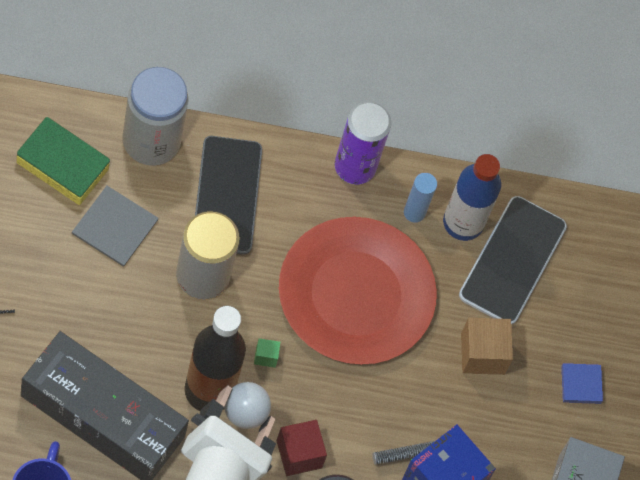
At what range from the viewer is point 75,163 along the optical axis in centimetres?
339.3

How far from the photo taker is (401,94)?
456.8 cm

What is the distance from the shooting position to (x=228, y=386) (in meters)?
3.176

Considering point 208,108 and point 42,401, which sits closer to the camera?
point 42,401

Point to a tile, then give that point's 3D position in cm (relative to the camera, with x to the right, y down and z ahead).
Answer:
(581, 383), at (31.7, 17.4, 338.2)

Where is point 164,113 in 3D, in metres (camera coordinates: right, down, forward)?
(-0.185, -0.150, 3.312)

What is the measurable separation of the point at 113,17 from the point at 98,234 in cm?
122.9

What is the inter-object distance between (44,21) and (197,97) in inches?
11.02

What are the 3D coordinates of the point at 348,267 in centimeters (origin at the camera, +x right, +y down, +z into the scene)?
(3.5, 3.4, 341.1)

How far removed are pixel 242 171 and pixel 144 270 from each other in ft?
0.586

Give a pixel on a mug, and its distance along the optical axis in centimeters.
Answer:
(43,467), 318.0 centimeters

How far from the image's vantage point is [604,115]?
15.087ft

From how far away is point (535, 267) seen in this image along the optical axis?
343.7 centimetres

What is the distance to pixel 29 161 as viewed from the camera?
3.387 meters

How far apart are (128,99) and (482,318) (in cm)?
49.9

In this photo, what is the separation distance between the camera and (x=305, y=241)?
11.174ft

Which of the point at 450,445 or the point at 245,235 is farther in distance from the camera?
the point at 245,235

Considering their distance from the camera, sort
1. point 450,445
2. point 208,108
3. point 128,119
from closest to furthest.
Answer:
point 450,445 → point 128,119 → point 208,108

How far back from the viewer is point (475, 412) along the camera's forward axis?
3360 millimetres
